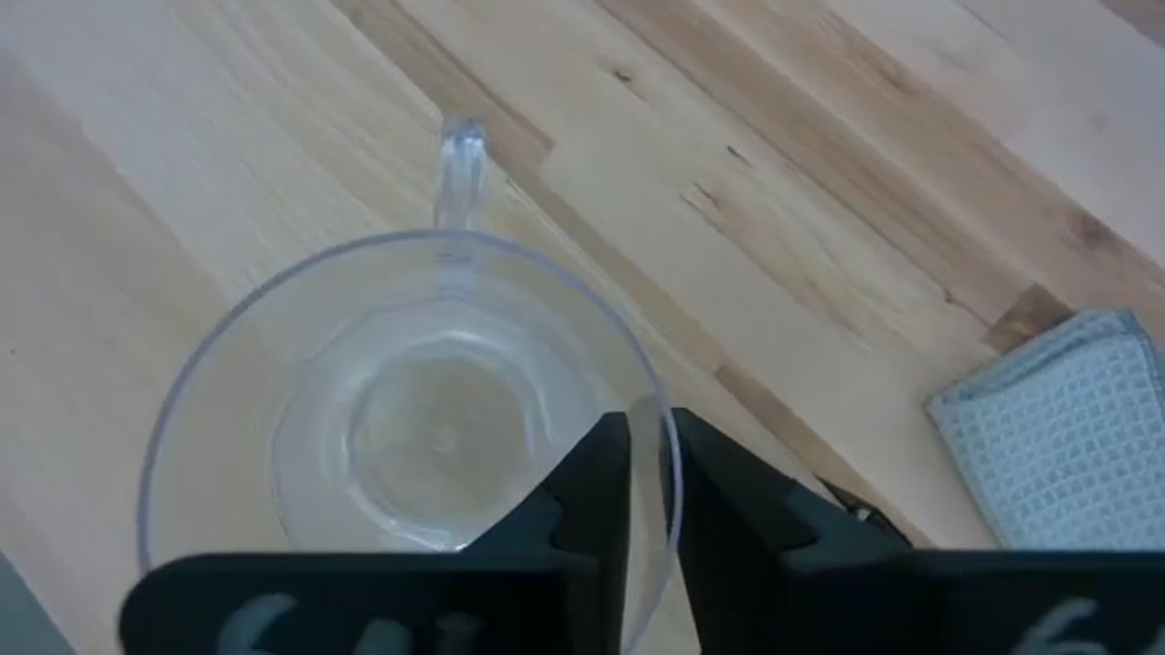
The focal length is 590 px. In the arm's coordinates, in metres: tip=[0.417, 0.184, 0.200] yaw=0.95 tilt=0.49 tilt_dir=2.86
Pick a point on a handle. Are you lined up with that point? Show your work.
Handle: at (455, 217)
Where the gripper would land: (661, 423)
Offset right in the image ≈ -0.060 m
Offset up in the image ≈ 0.062 m
Image right, in the arm's axes = (cos(yaw), sin(yaw)) = (cos(0.95), sin(0.95)) = (0.582, 0.813)
Image up, in the arm's axes = (-sin(yaw), cos(yaw)) = (-0.813, 0.582)
Move = offset right × image right + offset up × image up = -0.060 × (0.582, 0.813) + 0.062 × (-0.813, 0.582) = (-0.085, -0.013) m
Goal = tip + move = (0.417, 0.184) + (-0.085, -0.013) = (0.332, 0.171) m
Distance to move = √((-0.085)² + (-0.013)²) = 0.086 m
Lined up (within 0.02 m)? 0.086 ≥ 0.02, so no
